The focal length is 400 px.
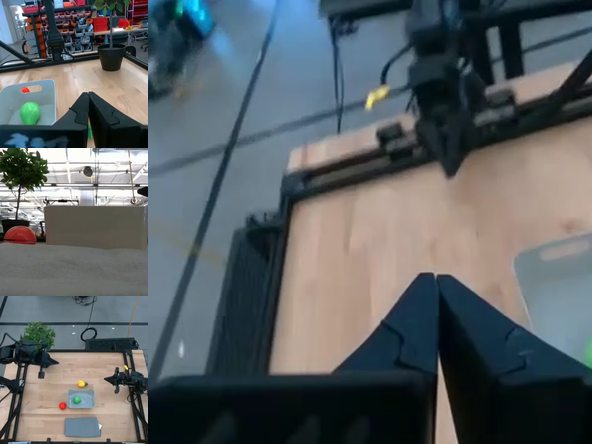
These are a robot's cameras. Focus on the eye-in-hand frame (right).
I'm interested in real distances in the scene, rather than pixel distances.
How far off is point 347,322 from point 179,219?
86.86 inches

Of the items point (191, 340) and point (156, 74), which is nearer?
point (191, 340)

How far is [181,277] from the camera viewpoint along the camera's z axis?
84.43 inches

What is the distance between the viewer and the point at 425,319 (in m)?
0.077

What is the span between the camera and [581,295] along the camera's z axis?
0.480m

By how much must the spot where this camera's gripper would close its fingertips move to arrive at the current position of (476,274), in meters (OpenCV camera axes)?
(0.134, 0.055, 0.451)

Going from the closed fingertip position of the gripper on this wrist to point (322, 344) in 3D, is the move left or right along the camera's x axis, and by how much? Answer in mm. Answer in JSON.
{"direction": "left", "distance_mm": 86}

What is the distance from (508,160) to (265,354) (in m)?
0.501

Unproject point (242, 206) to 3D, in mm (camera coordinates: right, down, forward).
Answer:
(-724, -87, 2352)

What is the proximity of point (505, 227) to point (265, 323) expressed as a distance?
39.5 centimetres

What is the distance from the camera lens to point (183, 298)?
2.036 meters

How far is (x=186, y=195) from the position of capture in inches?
103.98

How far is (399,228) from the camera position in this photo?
0.667 meters

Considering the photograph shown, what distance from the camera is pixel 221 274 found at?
80.60 inches

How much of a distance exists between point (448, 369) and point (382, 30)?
3.573 m

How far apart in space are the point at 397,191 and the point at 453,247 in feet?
0.561

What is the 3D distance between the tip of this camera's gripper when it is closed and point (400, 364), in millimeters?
50

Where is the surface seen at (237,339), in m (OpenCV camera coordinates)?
(-0.211, 0.190, 0.657)

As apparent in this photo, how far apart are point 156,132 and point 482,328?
12.679 ft

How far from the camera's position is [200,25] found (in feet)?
14.558

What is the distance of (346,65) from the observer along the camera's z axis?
10.091 feet

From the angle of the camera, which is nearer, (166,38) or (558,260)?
(558,260)

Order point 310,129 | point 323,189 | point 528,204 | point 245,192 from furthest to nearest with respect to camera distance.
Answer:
point 310,129 → point 245,192 → point 323,189 → point 528,204

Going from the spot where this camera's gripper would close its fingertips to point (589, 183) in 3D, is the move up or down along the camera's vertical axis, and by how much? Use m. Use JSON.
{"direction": "up", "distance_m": 0.080}

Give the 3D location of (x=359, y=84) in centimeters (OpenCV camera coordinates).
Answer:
(-6.7, -96.6, 283.0)

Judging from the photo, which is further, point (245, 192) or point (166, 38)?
point (166, 38)

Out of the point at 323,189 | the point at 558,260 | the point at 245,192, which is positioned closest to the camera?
the point at 558,260
